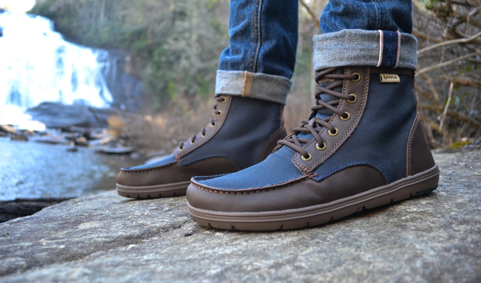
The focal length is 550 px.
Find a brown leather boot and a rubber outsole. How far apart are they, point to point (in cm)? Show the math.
Brown leather boot: pixel (329, 160), depth ≈ 63.9 cm
Rubber outsole: pixel (320, 211), depth ≈ 61.4 cm
Offset in the image plane ≈ 5.8 cm
Depth offset = 63.9 - 61.4 = 2.5 cm
Total distance = √(offset in the image plane² + depth offset²) = √(5.8² + 2.5²) = 6.3 cm
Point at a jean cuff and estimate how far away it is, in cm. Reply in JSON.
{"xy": [365, 48], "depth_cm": 64.0}
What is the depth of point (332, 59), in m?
0.657
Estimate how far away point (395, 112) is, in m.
0.664
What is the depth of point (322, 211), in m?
0.615
